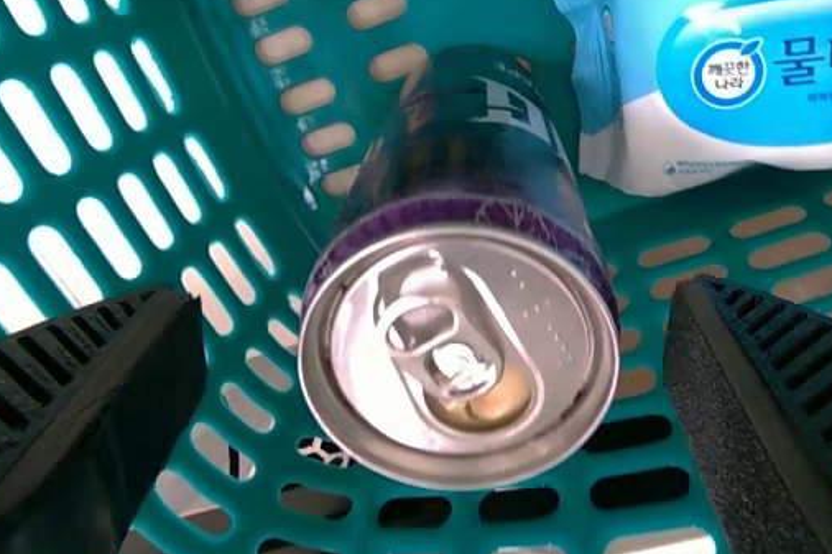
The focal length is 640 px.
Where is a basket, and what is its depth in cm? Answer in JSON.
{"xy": [152, 132], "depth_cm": 20.1}
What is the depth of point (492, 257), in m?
0.101
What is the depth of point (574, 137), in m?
0.246
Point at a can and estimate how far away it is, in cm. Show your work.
Pixel: (457, 332)
Edge pixels: (300, 329), (589, 227)
Span in pixels = sqrt((589 - 300)^2 + (329 - 227)^2) = 306 px
Physical span ≈ 5.2 cm
Distance = focal length * physical span / span in pixels = 640 * 5.2 / 306 = 10.9 cm
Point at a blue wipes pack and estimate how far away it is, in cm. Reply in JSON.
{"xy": [798, 36], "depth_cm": 17.3}
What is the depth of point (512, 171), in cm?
11.7
